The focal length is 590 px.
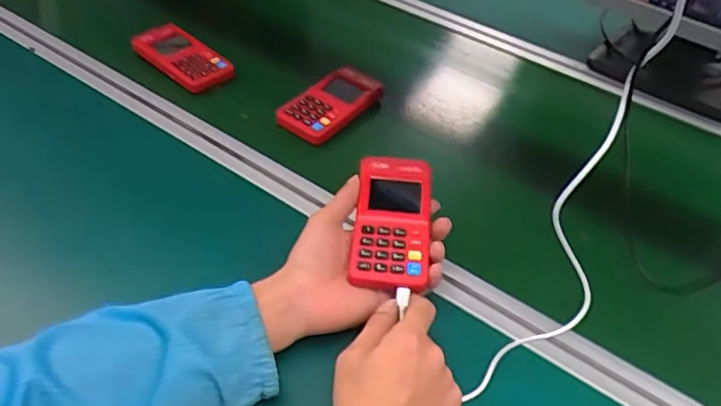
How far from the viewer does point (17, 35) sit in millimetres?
732

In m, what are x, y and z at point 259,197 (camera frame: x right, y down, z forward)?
(-0.109, -0.005, 0.636)

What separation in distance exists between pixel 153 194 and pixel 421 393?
1.377ft

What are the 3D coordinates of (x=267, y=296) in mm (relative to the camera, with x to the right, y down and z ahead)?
(-77, 78, 487)

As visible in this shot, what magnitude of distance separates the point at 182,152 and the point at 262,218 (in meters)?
0.121

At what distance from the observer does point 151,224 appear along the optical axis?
695 mm

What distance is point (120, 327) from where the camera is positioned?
1.454 feet

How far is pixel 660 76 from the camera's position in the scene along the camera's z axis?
0.837m

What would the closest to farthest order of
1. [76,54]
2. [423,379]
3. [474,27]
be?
[423,379] → [76,54] → [474,27]

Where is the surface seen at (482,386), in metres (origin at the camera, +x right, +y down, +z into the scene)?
(0.101, 0.152, 0.489)

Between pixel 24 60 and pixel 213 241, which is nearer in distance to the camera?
pixel 213 241

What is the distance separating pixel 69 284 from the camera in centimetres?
74.0

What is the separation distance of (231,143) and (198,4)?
0.286 metres

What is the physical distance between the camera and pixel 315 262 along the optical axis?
493 millimetres

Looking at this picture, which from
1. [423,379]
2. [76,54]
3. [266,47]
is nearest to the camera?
[423,379]

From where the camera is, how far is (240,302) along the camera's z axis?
0.471 metres

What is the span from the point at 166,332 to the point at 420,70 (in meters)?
0.636

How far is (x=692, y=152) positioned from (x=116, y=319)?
71.1 cm

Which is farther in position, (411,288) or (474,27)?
(474,27)

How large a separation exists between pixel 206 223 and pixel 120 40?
1.659ft

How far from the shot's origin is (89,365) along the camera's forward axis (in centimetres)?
41.5

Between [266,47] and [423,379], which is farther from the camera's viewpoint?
[266,47]

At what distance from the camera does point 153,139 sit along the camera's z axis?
67.3 cm
